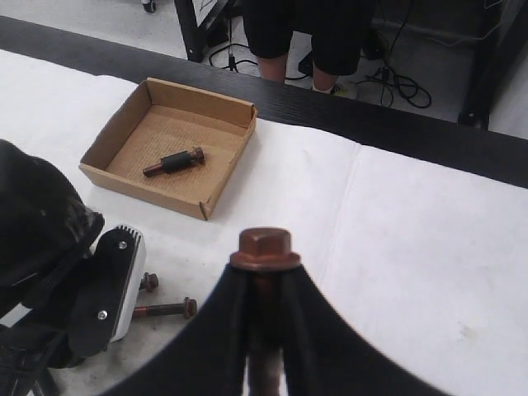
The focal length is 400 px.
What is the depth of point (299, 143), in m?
0.514
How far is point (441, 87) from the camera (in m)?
1.567
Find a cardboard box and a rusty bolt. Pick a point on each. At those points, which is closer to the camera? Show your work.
Cardboard box: at (166, 119), depth ≈ 54.1 cm
Rusty bolt: at (265, 251), depth ≈ 11.0 cm
Depths: 11.0 < 54.1
Answer: rusty bolt
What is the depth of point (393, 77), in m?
1.589
